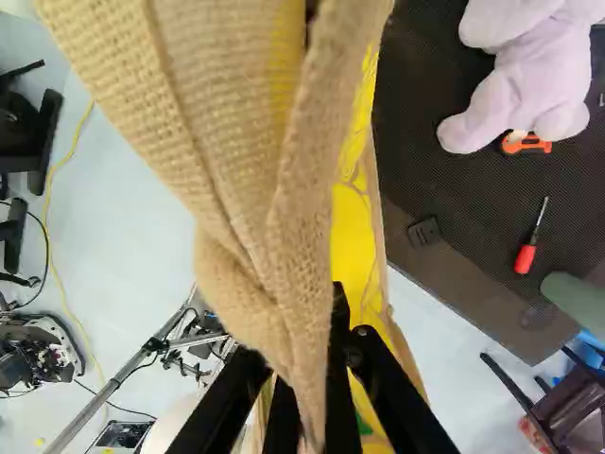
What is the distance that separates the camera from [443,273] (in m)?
0.53

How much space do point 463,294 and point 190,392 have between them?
1.98 meters

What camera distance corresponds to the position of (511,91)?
320mm

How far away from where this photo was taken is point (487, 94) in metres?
0.34

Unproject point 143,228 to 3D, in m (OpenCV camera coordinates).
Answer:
(-0.930, -0.047, 1.258)

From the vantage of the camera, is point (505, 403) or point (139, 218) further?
point (505, 403)

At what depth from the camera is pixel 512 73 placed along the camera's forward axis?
31.4 centimetres

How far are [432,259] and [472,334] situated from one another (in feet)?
3.75

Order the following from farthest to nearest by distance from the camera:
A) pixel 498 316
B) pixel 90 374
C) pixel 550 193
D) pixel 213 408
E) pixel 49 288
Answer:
pixel 90 374
pixel 49 288
pixel 498 316
pixel 550 193
pixel 213 408

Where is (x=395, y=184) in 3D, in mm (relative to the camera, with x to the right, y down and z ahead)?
(180, -109, 476)

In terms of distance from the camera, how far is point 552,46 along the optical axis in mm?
274

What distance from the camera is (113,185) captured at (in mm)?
1193

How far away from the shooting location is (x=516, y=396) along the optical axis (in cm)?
112.0

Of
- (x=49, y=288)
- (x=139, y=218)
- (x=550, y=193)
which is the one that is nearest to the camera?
(x=550, y=193)

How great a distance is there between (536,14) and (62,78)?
173.5 centimetres

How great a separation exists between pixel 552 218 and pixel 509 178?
137 mm

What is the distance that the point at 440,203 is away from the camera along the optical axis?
0.48 metres

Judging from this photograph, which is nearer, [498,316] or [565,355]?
[498,316]

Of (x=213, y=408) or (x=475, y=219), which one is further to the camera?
(x=475, y=219)

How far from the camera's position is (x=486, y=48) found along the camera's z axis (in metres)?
0.33

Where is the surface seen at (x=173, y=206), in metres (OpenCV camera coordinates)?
(-0.724, -0.160, 1.200)

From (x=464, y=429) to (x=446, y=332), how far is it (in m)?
0.90

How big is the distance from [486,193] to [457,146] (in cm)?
14.3
